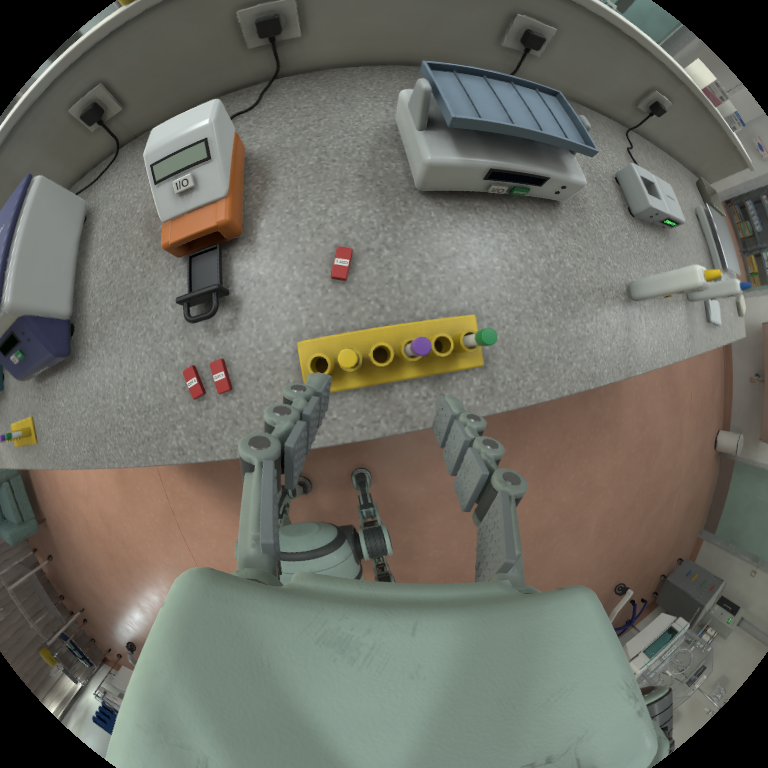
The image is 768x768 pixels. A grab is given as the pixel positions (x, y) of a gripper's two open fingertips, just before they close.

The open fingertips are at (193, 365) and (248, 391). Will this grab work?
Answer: No

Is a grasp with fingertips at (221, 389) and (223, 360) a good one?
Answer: No

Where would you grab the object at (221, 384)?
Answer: [[209, 381], [236, 370]]

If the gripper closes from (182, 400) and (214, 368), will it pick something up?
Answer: No

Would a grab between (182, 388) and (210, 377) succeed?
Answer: Yes

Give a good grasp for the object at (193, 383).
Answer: [[184, 389], [207, 374]]

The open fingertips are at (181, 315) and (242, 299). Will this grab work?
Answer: Yes

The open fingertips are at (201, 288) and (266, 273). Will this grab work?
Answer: No

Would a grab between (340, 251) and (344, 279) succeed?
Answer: No

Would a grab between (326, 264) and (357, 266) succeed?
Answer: Yes

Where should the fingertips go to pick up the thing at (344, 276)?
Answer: [[324, 262], [360, 268]]

